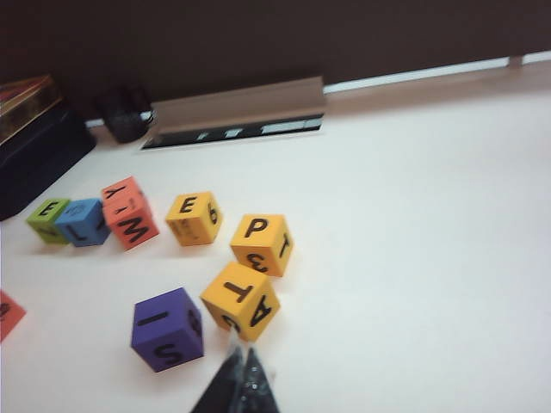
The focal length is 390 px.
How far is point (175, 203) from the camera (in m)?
0.517
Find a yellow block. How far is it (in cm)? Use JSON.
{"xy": [242, 301], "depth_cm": 36.2}
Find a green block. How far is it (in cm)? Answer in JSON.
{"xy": [45, 215], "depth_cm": 58.1}
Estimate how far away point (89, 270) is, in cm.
53.7
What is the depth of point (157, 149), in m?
0.779
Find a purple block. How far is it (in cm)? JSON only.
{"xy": [167, 331], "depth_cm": 35.8}
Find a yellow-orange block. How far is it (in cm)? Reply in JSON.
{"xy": [194, 217], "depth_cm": 48.3}
